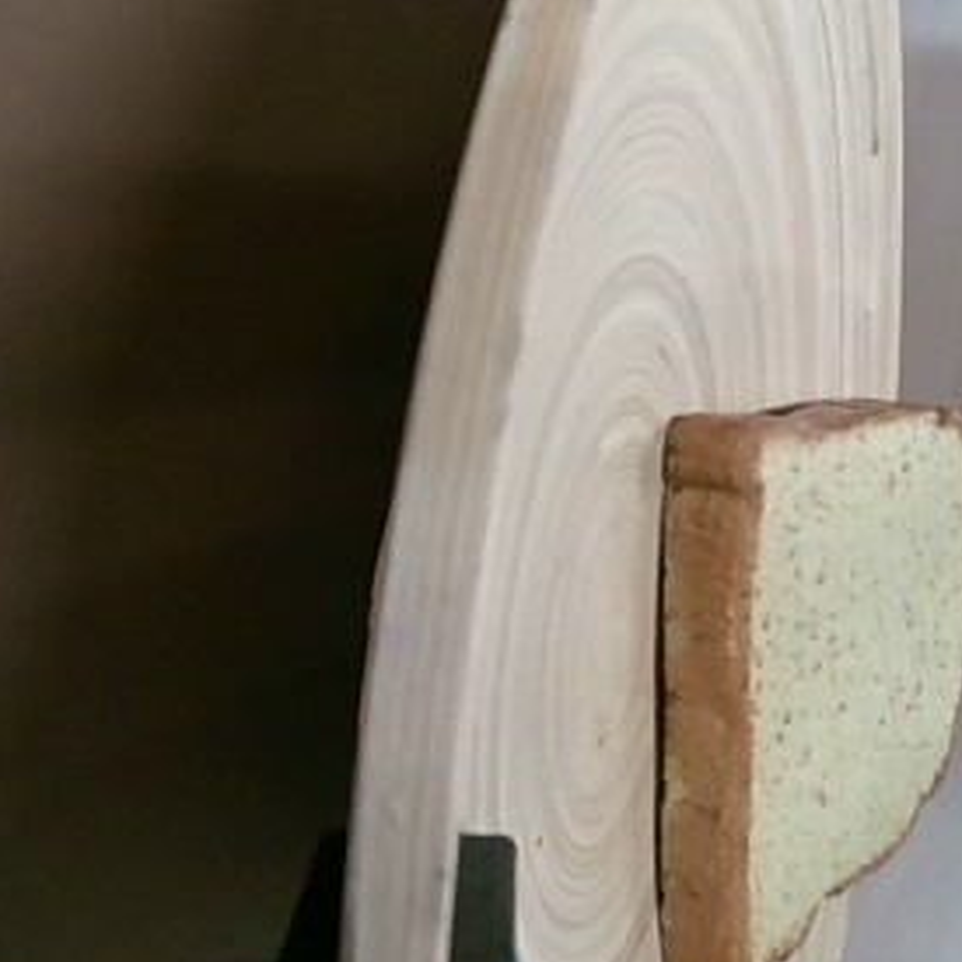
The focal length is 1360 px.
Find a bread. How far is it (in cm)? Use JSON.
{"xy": [816, 596], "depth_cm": 26.8}
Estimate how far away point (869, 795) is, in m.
0.29
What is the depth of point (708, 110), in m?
0.25
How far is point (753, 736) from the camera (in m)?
0.25
